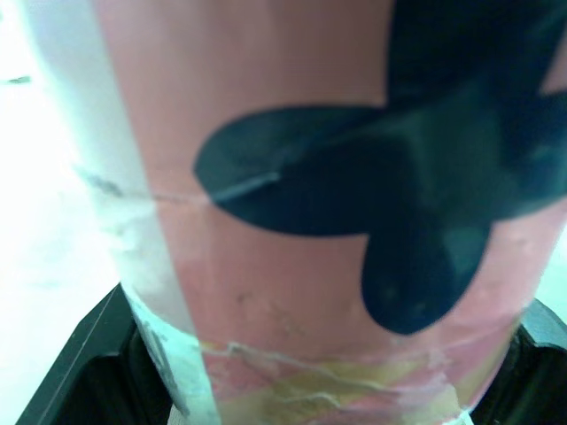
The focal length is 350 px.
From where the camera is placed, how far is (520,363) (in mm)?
62

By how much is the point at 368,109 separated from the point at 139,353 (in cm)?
5.7

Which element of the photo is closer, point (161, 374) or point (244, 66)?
point (244, 66)

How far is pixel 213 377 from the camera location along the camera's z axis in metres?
0.059

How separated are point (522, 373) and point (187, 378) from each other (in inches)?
2.36

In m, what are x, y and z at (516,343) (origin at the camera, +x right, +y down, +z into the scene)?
(0.042, 0.024, 0.063)

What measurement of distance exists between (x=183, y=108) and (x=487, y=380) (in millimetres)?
71

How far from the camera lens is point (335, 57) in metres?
0.042

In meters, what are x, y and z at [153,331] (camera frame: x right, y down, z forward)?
(-0.023, 0.021, 0.060)

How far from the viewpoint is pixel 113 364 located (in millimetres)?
60

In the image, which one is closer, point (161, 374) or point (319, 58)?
point (319, 58)

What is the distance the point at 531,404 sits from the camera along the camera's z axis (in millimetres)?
62

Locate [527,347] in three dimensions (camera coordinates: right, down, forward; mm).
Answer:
(43, 24, 61)

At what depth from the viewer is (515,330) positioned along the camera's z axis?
0.063m

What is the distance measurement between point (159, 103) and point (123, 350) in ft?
0.139

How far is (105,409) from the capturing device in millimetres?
61

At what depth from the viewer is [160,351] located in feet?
0.202

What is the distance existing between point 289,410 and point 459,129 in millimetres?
53

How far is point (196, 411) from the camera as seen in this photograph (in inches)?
2.50

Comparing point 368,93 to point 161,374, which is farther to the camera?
point 161,374

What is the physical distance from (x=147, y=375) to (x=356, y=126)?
0.191 feet
